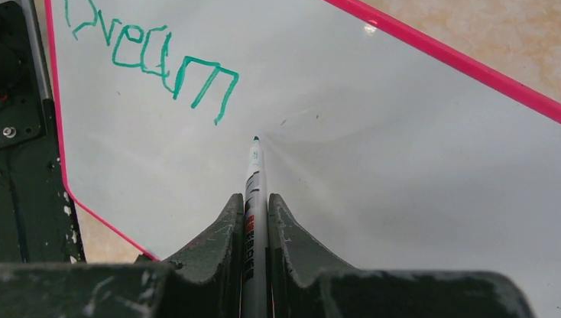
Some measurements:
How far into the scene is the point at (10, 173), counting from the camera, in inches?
14.9 in
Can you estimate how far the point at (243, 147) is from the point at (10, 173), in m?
0.341 m
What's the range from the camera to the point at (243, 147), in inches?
8.4 in
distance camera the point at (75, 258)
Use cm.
36.1 cm
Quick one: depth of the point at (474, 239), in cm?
17.8 cm
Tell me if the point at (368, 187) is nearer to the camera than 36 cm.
yes
